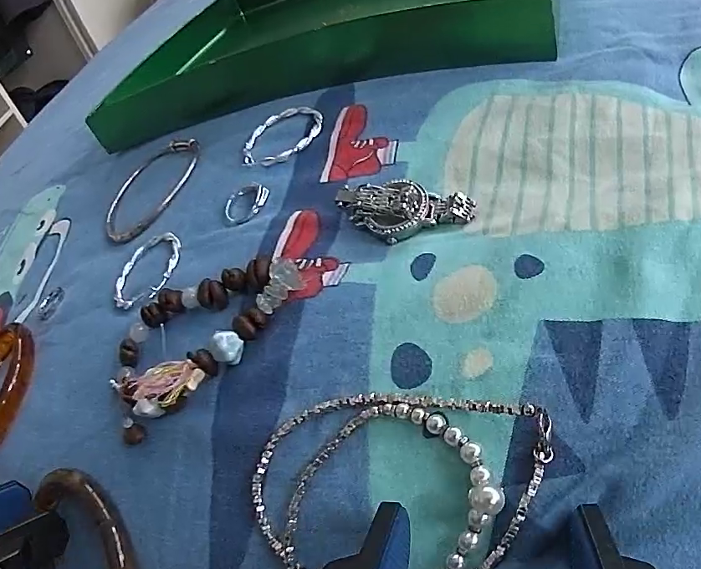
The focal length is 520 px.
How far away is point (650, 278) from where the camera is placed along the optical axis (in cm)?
12.4

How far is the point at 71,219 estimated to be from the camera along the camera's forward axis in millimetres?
319

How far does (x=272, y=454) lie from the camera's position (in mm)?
144

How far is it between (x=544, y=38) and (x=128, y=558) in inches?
10.32

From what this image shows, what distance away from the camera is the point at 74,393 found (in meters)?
0.201

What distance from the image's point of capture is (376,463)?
130 millimetres

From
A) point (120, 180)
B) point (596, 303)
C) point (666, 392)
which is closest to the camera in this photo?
point (666, 392)

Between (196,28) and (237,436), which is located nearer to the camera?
(237,436)

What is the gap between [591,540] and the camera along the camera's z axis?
0.263 ft

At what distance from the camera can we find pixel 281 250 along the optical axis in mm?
191

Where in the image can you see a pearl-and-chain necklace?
[392, 496]

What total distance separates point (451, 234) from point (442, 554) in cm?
9.7

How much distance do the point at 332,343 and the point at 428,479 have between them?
5.1cm

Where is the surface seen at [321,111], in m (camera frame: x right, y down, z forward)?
(-0.017, -0.084, 0.242)

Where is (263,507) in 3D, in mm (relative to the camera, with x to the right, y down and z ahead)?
(-28, 62, 137)

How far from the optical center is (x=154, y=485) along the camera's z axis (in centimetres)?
15.8

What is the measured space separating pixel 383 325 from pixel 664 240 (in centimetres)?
8.7

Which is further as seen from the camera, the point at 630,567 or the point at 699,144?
the point at 699,144
